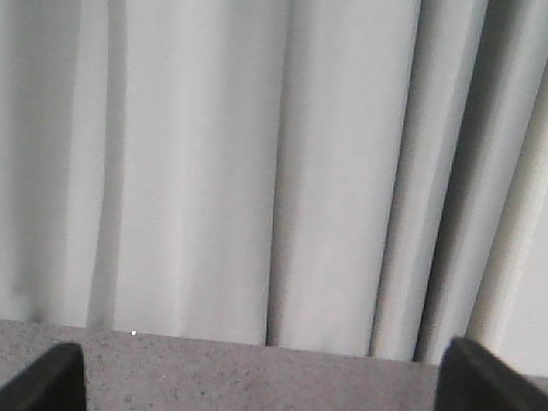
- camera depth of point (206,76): 566 mm.
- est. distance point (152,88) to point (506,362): 460 mm.
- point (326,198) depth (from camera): 617 mm.
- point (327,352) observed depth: 656 mm.
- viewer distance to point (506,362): 657 mm.
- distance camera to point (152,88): 603 mm.
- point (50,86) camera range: 583 mm.
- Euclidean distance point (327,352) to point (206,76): 310 mm.
